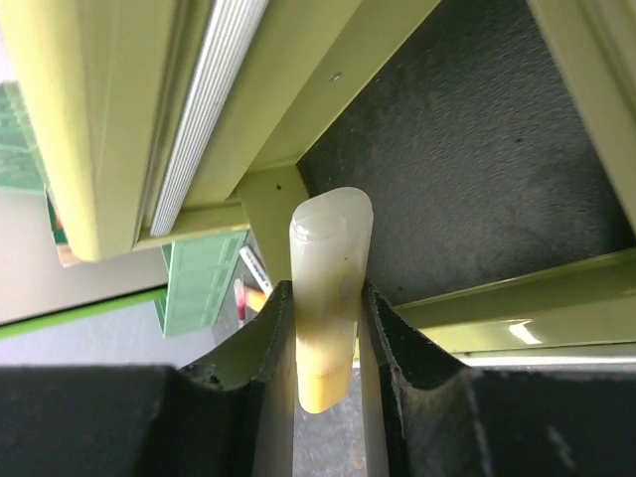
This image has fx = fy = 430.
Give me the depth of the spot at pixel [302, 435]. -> 49.4 cm
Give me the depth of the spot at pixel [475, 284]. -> 20.9 cm
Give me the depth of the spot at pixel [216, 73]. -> 12.6 cm
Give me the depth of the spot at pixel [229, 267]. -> 60.1 cm
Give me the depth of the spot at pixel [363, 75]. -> 22.6 cm
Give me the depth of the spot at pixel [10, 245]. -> 54.7 cm
